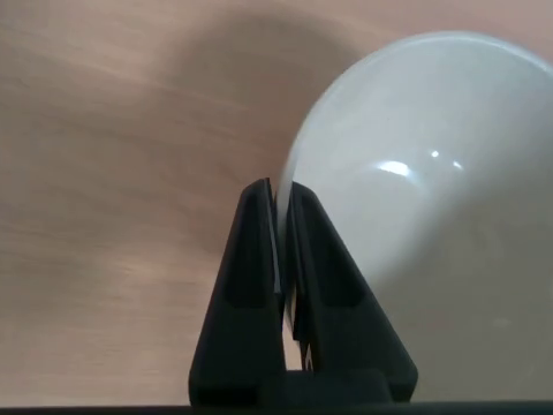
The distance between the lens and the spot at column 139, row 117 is 17 cm.
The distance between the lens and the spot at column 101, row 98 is 17 cm.
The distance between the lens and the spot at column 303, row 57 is 22 cm.
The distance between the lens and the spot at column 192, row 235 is 17 cm.
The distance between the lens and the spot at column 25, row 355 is 13 cm.
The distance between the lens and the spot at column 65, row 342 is 14 cm.
